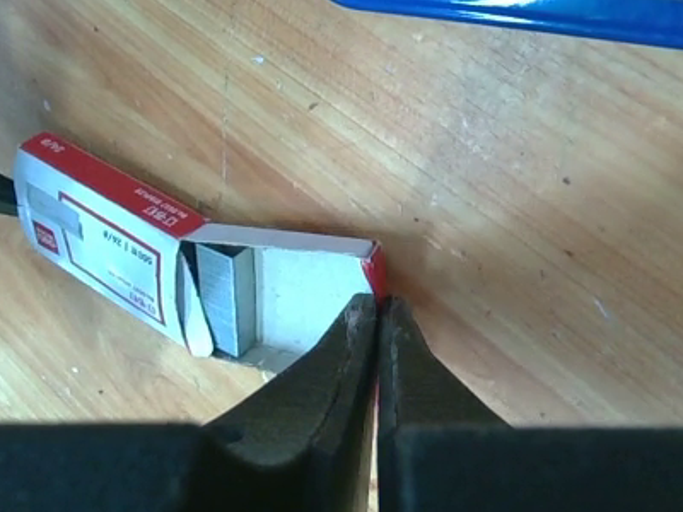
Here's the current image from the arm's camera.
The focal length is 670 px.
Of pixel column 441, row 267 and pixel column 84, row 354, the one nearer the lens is pixel column 441, row 267.
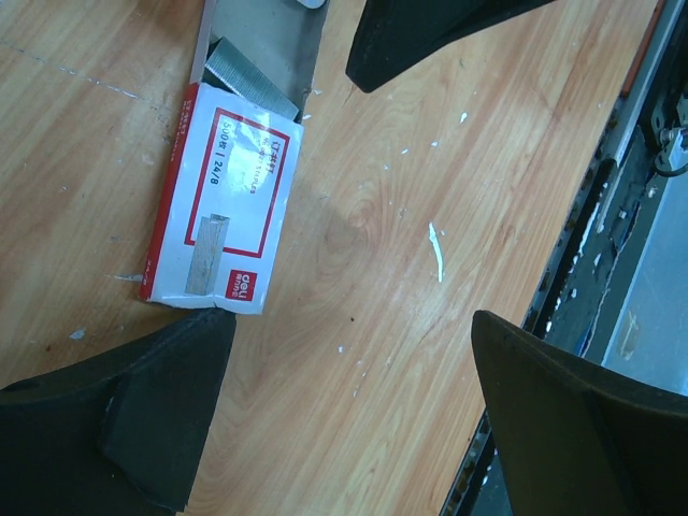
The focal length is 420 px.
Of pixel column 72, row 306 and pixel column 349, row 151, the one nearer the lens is pixel column 72, row 306.
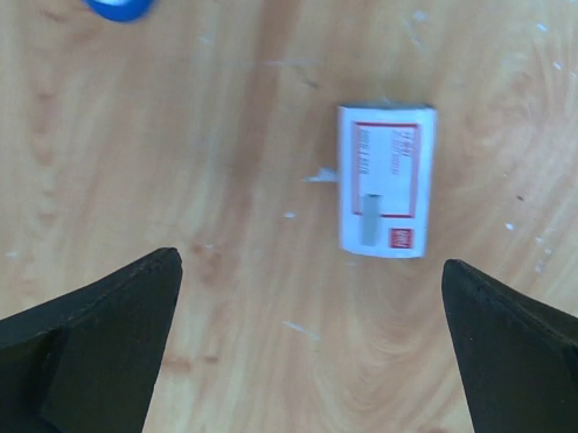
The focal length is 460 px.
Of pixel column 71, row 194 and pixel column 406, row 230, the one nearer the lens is pixel column 406, row 230.
